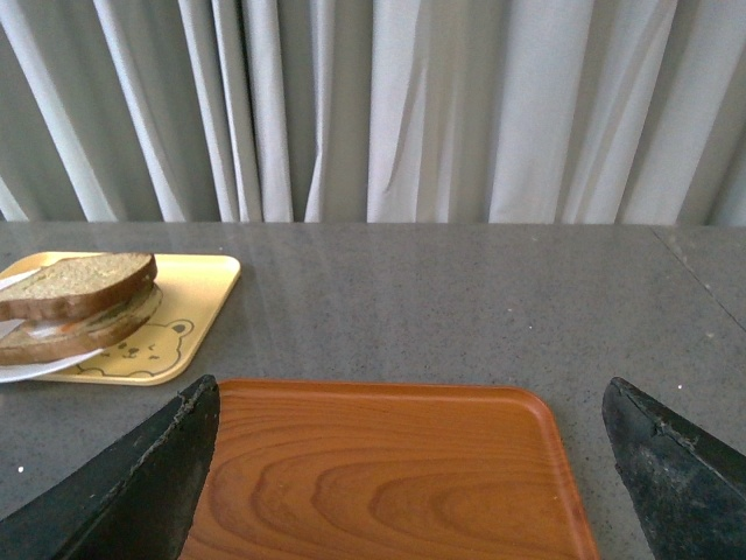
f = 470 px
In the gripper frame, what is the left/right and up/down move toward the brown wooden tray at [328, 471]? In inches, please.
Go 1.7 in to the left and 8.9 in down.
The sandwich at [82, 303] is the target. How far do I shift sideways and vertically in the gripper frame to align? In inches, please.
The sideways and vertical offset from the gripper's axis to the sandwich at [82, 303] is 10.8 in to the left and 6.1 in down.
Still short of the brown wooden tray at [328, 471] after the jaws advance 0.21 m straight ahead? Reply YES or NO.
NO
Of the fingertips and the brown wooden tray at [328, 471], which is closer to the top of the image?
The fingertips are closer to the top edge than the brown wooden tray at [328, 471].
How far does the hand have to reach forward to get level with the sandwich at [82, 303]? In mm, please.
About 277 mm.
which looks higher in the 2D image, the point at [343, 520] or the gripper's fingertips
In the 2D image, the gripper's fingertips appear higher than the point at [343, 520].
